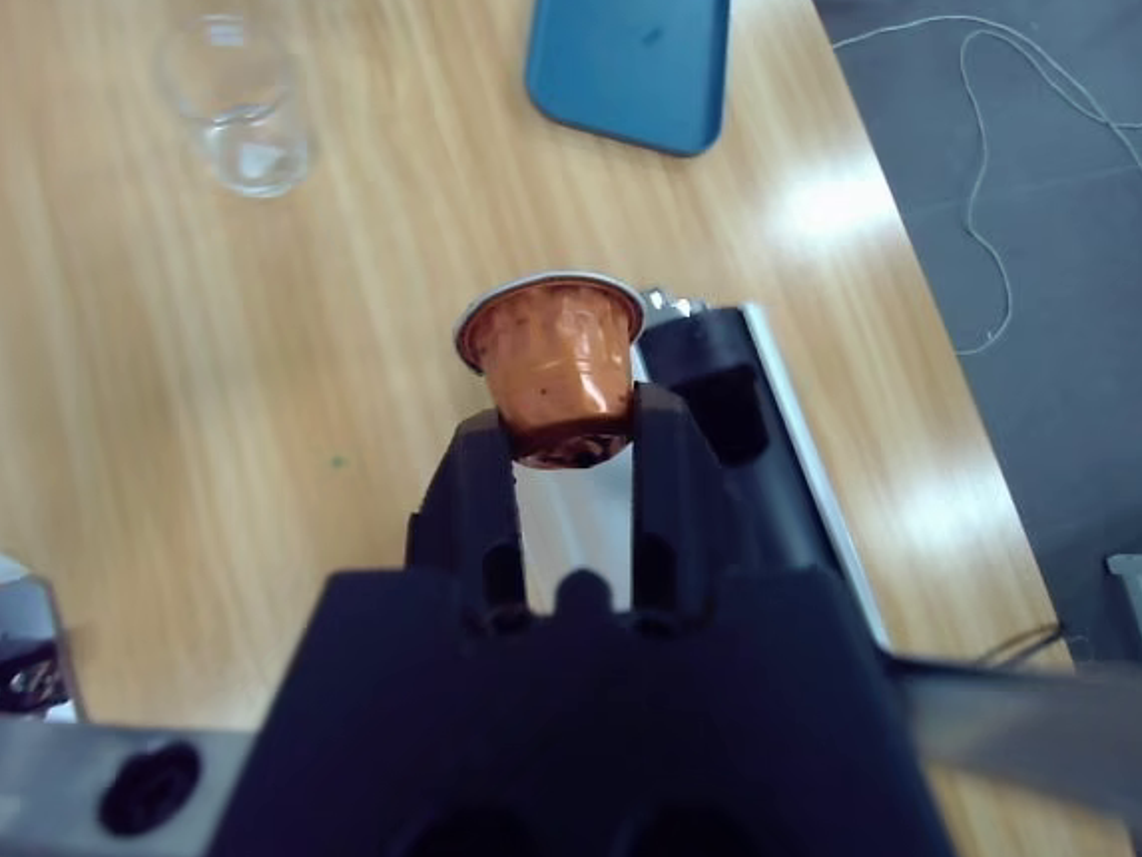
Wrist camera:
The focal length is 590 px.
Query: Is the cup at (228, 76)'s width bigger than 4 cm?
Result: Yes
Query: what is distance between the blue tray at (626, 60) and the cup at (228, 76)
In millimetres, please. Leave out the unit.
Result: 308
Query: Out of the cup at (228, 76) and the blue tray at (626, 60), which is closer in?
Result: cup
